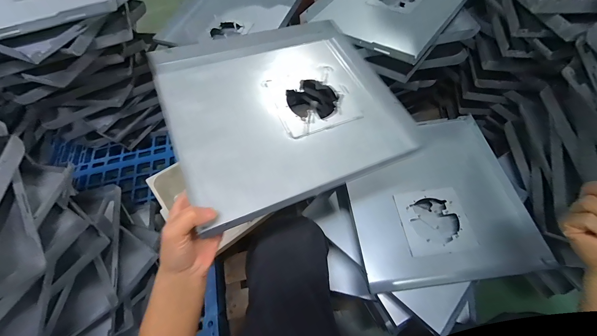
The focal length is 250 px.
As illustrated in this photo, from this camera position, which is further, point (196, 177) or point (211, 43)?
point (211, 43)

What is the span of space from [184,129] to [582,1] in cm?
73.2

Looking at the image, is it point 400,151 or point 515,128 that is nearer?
point 400,151

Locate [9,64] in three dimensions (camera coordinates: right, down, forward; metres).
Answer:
(-0.679, -0.243, 0.598)

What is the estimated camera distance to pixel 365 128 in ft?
1.388

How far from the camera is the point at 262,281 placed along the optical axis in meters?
0.439

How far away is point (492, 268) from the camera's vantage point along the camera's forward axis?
0.456 metres

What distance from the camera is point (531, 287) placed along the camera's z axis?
65.5 centimetres

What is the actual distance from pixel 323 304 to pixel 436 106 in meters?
0.810

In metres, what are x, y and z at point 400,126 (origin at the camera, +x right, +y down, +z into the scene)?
(0.161, -0.066, 0.401)

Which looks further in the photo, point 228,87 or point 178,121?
point 228,87

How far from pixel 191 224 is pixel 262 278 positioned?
0.679 ft

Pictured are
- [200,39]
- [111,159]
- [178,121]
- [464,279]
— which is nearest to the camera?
[178,121]

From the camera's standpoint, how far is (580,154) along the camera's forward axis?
0.455 m

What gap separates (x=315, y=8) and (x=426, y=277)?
0.771 meters

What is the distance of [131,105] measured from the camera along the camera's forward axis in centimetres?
79.1

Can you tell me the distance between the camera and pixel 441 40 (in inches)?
24.46

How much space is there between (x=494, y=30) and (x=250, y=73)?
62.3cm

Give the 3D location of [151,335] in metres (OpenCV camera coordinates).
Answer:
(-0.173, 0.197, 0.299)

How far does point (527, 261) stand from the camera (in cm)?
46.2

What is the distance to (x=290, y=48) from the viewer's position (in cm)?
51.5

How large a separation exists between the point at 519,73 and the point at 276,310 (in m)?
0.761

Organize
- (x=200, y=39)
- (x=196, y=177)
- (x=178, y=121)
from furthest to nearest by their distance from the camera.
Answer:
(x=200, y=39), (x=178, y=121), (x=196, y=177)
